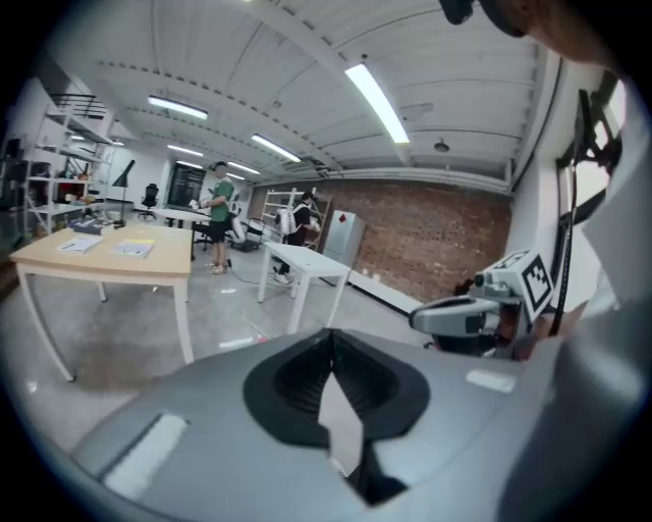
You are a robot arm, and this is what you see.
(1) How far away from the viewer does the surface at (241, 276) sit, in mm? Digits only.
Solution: 2254
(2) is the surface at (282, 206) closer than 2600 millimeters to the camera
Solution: No
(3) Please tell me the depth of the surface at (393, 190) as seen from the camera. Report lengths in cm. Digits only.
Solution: 292.8
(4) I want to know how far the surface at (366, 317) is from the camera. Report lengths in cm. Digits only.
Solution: 214.0
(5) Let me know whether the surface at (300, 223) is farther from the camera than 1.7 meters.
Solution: Yes
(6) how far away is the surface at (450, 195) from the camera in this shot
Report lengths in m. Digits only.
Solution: 2.184
